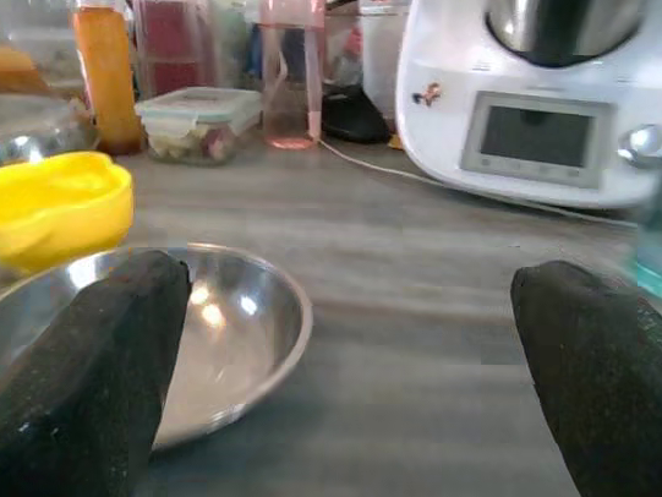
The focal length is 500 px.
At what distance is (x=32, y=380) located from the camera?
57mm

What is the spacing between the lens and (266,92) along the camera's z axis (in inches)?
23.63

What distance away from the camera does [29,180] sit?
1.116 feet

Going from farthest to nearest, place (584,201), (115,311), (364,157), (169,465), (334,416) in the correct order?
(364,157) > (584,201) > (334,416) > (169,465) > (115,311)

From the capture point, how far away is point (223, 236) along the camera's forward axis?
37.7 cm

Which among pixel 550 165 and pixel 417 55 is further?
pixel 417 55

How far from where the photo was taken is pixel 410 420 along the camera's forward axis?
0.217 m

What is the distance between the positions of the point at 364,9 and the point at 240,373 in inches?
21.10

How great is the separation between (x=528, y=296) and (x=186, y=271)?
0.227ft

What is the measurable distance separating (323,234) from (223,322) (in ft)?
0.496

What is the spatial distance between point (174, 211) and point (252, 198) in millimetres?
72

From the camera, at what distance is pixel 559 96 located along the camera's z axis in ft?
1.478

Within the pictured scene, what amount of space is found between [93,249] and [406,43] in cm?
36.6

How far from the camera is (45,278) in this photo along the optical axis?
10.15 inches

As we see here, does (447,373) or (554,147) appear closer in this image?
(447,373)

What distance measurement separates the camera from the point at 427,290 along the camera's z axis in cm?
31.7

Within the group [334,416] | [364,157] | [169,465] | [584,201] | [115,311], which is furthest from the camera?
[364,157]

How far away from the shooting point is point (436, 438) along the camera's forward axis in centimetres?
20.8

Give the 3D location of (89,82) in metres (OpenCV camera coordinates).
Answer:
(-0.256, -0.176, 0.521)

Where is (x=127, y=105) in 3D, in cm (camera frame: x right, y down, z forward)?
(-22.4, -15.7, 54.1)

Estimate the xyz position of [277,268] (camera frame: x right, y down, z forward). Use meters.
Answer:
(-0.030, 0.011, 0.269)

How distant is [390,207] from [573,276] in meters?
0.362
